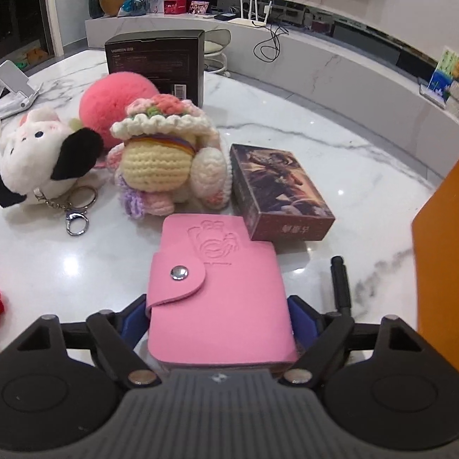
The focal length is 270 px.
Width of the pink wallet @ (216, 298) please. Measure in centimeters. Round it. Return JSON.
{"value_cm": 7}
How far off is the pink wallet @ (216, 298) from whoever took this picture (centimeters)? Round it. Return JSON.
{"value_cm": 12}
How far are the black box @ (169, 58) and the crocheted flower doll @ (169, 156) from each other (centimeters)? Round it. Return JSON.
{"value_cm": 15}
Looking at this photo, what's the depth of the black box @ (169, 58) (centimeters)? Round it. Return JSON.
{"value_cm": 22}
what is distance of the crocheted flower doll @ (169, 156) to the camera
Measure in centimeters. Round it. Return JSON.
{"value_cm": 15}
